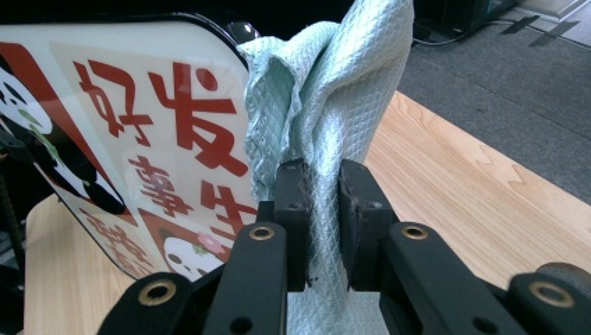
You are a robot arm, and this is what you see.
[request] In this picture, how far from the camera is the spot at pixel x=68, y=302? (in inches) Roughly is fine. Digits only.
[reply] 15
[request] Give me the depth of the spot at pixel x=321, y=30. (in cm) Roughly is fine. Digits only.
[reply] 9
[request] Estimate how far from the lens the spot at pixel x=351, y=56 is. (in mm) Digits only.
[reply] 86
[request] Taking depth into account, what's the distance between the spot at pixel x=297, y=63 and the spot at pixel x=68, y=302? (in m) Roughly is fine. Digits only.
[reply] 0.47
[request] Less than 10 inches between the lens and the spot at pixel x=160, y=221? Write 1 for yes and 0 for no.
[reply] 1
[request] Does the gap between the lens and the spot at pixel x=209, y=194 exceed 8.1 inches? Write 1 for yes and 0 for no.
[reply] 0
